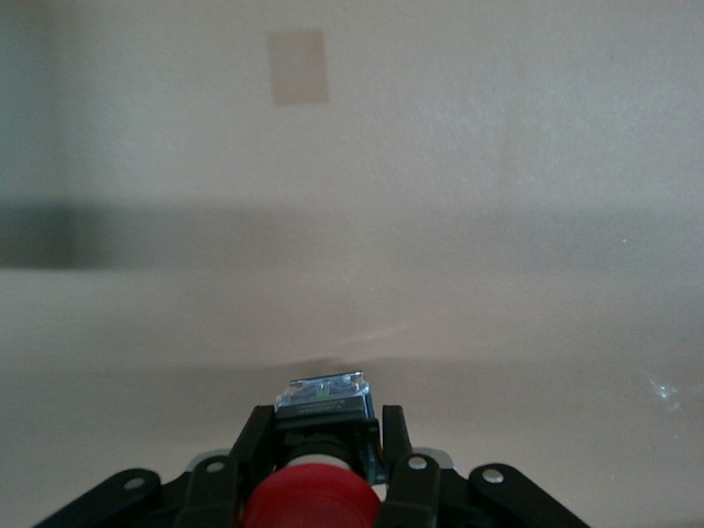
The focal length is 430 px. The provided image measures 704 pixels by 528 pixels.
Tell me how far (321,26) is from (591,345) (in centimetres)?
20.0

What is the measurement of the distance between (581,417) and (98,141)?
0.884ft

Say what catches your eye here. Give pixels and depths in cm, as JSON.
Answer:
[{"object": "red button", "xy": [311, 501], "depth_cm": 10.4}]

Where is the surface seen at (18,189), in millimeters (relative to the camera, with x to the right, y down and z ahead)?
(-144, -34, 180)

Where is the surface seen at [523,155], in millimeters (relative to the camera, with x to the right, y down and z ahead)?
(77, -52, 196)

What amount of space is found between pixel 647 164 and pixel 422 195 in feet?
0.360

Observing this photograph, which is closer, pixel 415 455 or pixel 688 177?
pixel 415 455

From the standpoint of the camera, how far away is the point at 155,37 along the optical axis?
0.174 m

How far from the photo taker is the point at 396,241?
7.82 inches

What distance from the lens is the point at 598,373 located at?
0.221m

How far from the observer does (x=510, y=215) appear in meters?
0.201

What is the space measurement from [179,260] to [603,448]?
9.45 inches

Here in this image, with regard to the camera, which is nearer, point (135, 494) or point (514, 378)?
point (135, 494)

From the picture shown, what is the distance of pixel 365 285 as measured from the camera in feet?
0.660

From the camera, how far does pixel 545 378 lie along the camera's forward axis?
0.219m

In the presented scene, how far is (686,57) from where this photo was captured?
19.3 cm

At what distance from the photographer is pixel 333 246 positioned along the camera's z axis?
0.197 m

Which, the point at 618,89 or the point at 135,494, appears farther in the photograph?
the point at 618,89
